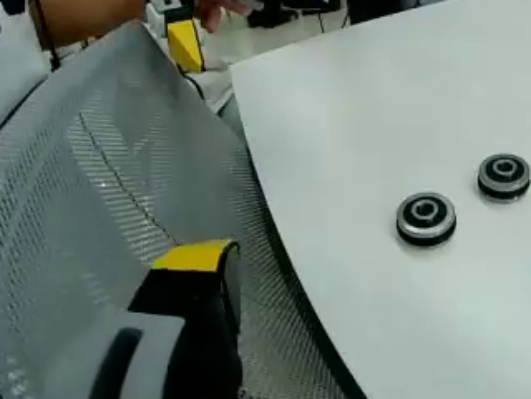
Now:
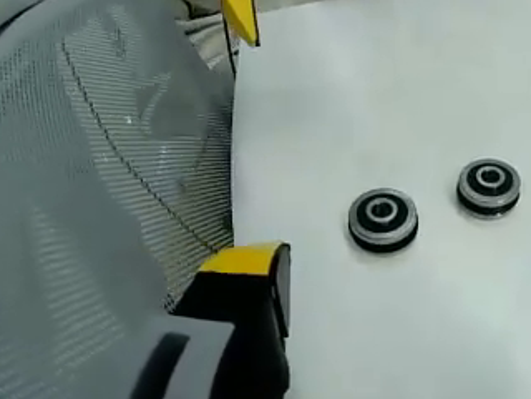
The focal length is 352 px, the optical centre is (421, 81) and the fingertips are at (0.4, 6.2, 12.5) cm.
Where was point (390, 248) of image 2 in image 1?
[435, 241]
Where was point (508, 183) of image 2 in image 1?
[520, 171]
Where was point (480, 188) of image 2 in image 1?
[497, 177]
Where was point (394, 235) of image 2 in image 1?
[437, 229]
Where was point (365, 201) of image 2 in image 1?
[410, 204]
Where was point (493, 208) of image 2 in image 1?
[510, 192]
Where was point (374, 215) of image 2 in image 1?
[418, 214]
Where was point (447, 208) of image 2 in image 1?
[472, 198]
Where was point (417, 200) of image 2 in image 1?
[450, 197]
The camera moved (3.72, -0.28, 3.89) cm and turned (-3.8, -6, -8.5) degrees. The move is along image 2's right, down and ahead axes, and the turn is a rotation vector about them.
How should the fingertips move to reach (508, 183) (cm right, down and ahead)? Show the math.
In image 1: (520, 171)
Lens distortion: small
With the camera's turn undone = (520, 171) rotated by (3.8, 6, 8.5) degrees = (546, 166)
Disparity in x = 546 - 508 = 38 px
Pixels from centre = 546 - 421 = 125 px
Depth = (focal length * move right - pixels from centre * move ahead) / disparity = (352 * 3.72 - 125 * 3.89) / 38 = (1309.44 - 486.25) / 38 = 823.19 / 38 = 21.7 cm
Right of the camera ~ 5.7 cm
Down from the camera ~ 6.6 cm
From the fingertips = (right, down, depth) - fingertips = (5.7, 6.6, 21.7) - (0.4, 6.2, 12.5) = (5.3, 0.4, 9.2) cm
Between the fingers? no
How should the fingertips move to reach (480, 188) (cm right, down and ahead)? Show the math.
In image 1: (497, 177)
Lens distortion: small
With the camera's turn undone = (497, 177) rotated by (3.8, 6, 8.5) degrees = (521, 168)
Disparity in x = 521 - 480 = 41 px
Pixels from centre = 521 - 421 = 100 px
Depth = (focal length * move right - pixels from centre * move ahead) / disparity = (352 * 3.72 - 100 * 3.89) / 41 = (1309.44 - 389) / 41 = 920.44 / 41 = 22.4 cm
Right of the camera ~ 3.9 cm
Down from the camera ~ 7.1 cm
From the fingertips = (right, down, depth) - fingertips = (3.9, 7.1, 22.4) - (0.4, 6.2, 12.5) = (3.5, 0.9, 9.9) cm
Between the fingers? no
